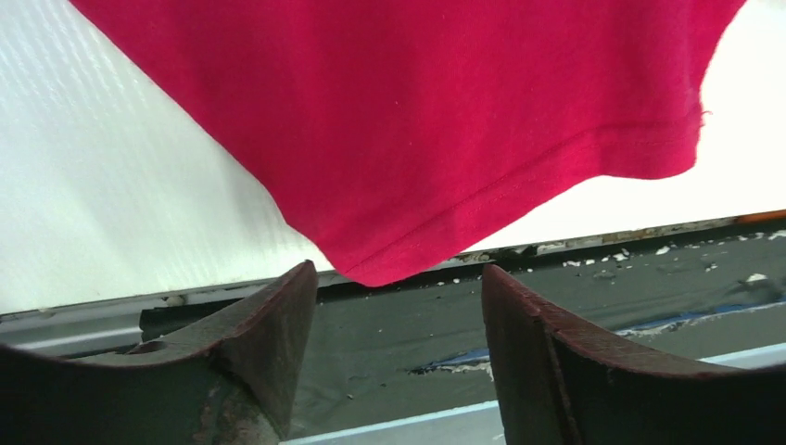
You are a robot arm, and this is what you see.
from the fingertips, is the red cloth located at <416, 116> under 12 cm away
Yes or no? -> yes
